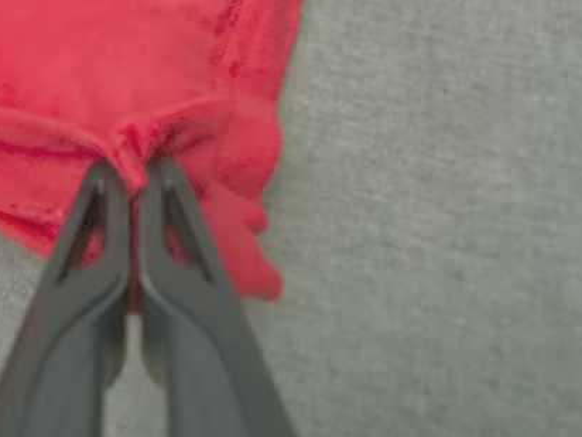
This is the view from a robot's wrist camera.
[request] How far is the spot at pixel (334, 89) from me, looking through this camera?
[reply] 170 millimeters
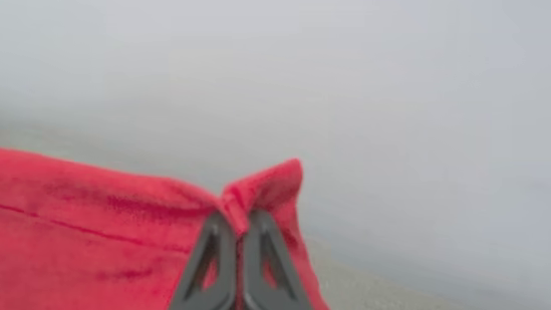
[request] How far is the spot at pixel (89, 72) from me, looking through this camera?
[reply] 679 millimeters
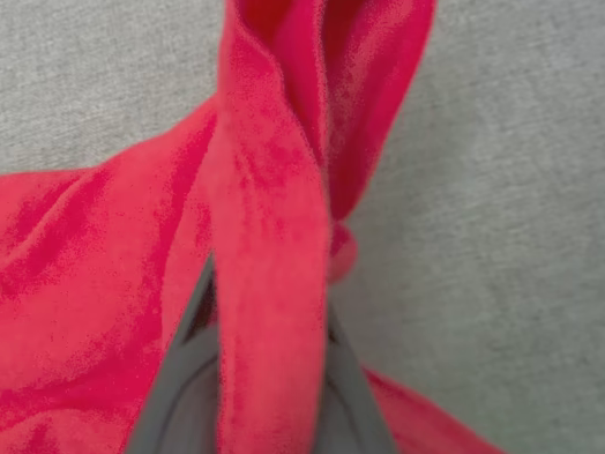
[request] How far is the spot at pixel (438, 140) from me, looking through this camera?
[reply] 155 millimeters
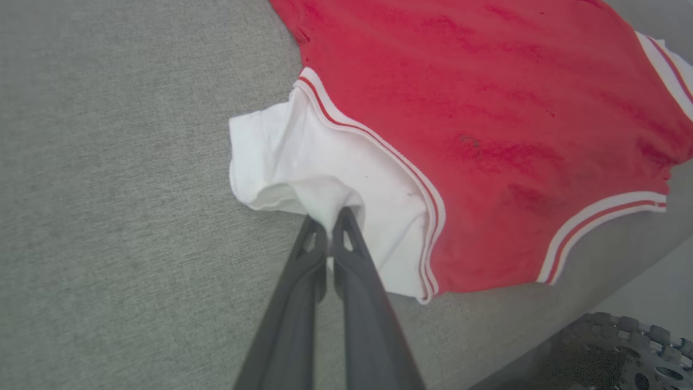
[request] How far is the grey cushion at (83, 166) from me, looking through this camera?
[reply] 153 millimeters
